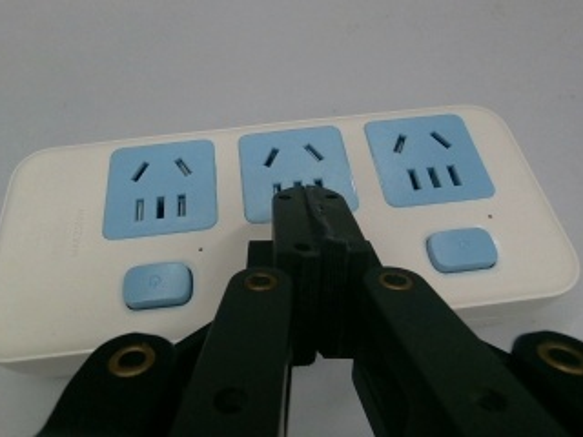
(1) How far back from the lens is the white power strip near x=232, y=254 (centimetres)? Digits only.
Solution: 11.1
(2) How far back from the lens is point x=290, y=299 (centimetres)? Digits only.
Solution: 6.8
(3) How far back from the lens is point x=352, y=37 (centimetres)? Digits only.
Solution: 20.2
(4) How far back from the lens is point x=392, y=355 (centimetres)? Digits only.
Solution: 6.3
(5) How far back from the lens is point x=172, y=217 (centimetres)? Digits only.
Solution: 11.6
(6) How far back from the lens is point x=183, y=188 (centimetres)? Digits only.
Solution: 12.1
